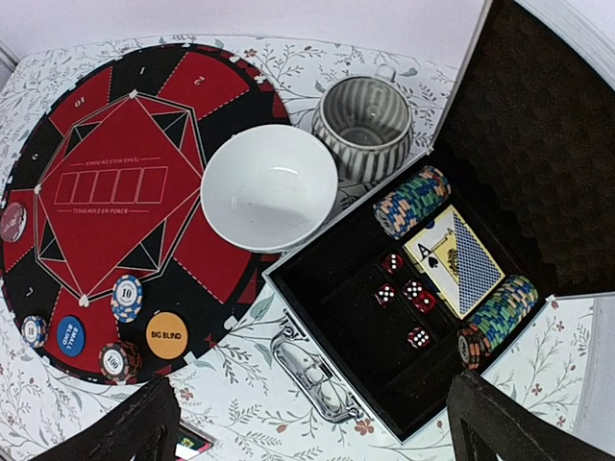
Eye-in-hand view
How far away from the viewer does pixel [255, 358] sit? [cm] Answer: Looks like 29.7 cm.
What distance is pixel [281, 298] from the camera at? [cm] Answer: I'd estimate 27.8 cm.
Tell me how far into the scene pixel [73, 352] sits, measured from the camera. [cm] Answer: Roughly 29.7 cm from the viewpoint.
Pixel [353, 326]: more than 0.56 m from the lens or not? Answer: no
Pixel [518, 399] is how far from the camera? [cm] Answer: 26.8 cm, roughly.
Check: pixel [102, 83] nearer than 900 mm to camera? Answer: yes
